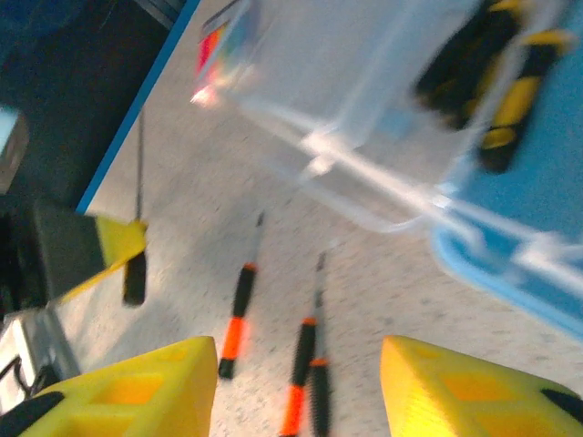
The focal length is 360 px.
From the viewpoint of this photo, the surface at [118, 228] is 23.1cm away.
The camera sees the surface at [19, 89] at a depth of 53.2cm.
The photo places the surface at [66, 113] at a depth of 58.0cm.
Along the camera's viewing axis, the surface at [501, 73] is 15.2cm out.
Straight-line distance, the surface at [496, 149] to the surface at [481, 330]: 11.0cm.
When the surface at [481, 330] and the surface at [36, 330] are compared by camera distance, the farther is the surface at [36, 330].
